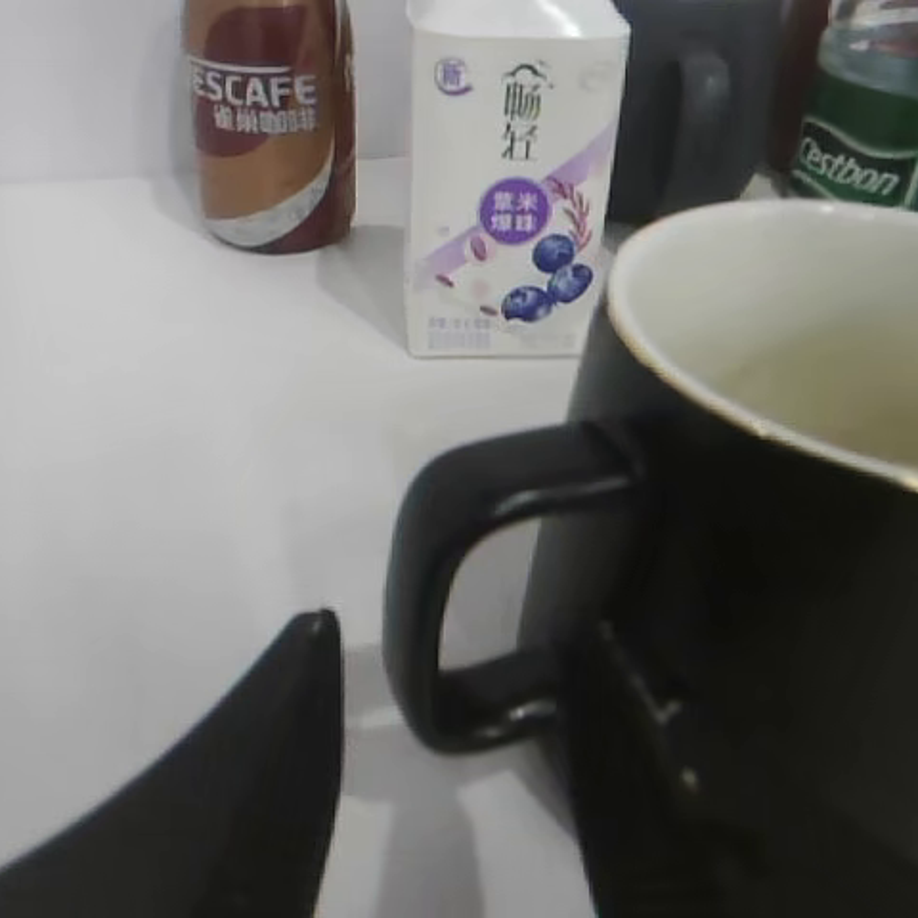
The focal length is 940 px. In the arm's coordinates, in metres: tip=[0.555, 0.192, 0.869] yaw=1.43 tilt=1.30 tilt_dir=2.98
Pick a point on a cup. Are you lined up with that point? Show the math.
Cup: pixel (815, 574)
Going straight down, the gripper lands at: (428, 879)
Error right in the image ≈ 0.040 m
Error up in the image ≈ 0.000 m
Image right, in the arm's axes = (cos(yaw), sin(yaw)) = (cos(1.43), sin(1.43)) = (0.140, 0.990)
Image up, in the arm's axes = (-sin(yaw), cos(yaw)) = (-0.990, 0.140)
Move = error right × image right + error up × image up = 0.040 × (0.140, 0.990) + 0.000 × (-0.990, 0.140) = (0.006, 0.040) m
Goal = tip + move = (0.555, 0.192) + (0.006, 0.040) = (0.561, 0.232) m
Distance to move = √(0.006² + 0.040²) = 0.040 m
Lined up (within 0.02 m)? 0.040 ≥ 0.02, so no
